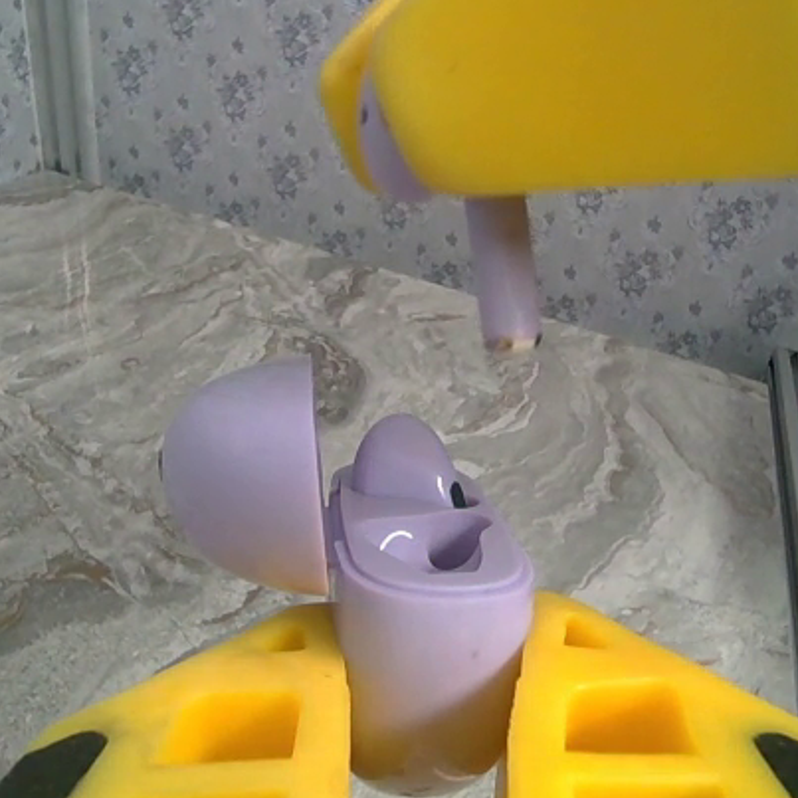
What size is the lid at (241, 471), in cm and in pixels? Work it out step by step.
Real size ~ 2.1 cm
Edge pixels: (233, 373), (251, 578)
Size in pixels = sqrt((251 - 233)**2 + (578 - 373)**2) = 206 px
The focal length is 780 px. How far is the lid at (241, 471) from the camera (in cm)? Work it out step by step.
Distance from the camera = focal length * real size / size in pixels = 780 * 2.1 / 206 = 8.0 cm
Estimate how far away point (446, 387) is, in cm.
56.4
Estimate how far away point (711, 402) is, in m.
0.60
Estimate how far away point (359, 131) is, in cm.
7.7
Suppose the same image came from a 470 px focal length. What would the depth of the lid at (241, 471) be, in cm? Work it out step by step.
Distance from the camera = focal length * real size / size in pixels = 470 * 2.1 / 206 = 4.8 cm
